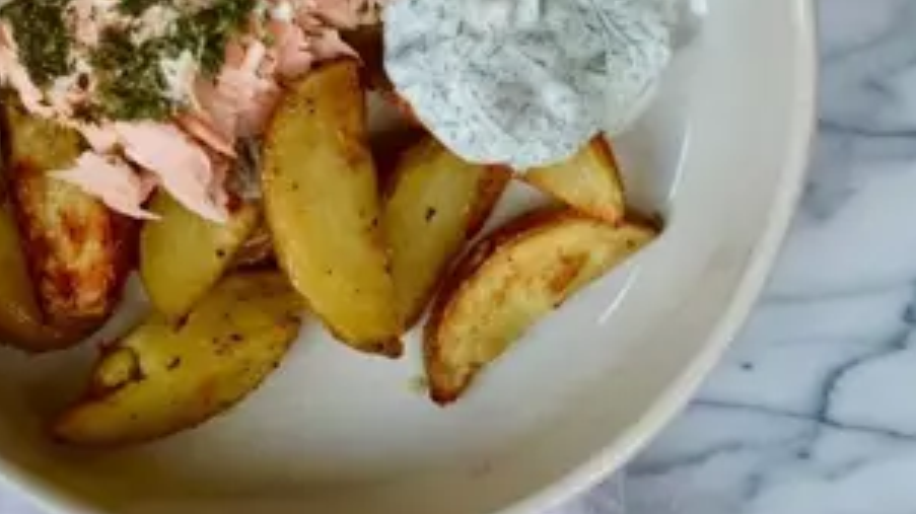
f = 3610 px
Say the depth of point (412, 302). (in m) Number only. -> 0.845
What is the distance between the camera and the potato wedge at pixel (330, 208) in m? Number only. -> 0.816
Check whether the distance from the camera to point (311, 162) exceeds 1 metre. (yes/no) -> no
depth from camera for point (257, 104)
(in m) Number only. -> 0.832
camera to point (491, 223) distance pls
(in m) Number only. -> 0.858
